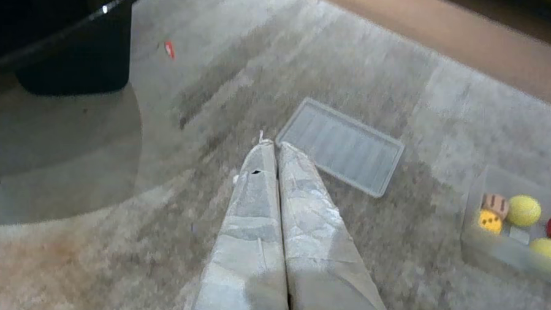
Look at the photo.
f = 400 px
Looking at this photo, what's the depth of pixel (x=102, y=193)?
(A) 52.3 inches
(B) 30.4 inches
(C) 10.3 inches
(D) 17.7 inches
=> B
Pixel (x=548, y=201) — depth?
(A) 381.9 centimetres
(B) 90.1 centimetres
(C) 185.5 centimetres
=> B
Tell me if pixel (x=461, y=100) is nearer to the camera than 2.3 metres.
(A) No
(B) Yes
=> B
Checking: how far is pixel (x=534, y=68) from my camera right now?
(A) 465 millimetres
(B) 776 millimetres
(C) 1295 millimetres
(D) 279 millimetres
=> C
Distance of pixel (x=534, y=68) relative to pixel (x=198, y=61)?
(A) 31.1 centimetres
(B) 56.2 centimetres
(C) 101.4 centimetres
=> C
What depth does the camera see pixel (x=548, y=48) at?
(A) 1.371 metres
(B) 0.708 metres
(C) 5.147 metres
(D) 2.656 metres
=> A
